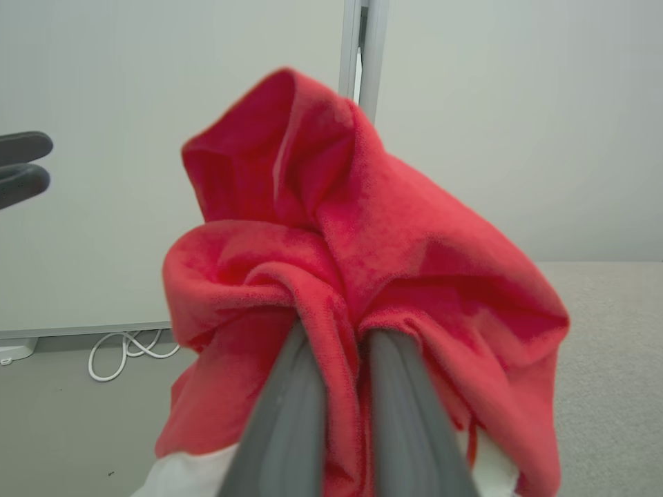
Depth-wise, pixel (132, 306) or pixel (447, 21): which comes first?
pixel (447, 21)
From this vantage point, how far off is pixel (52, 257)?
approximately 68.8 centimetres
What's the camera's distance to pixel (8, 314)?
approximately 72.3 centimetres
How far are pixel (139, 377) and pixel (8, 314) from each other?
approximately 30.0 centimetres
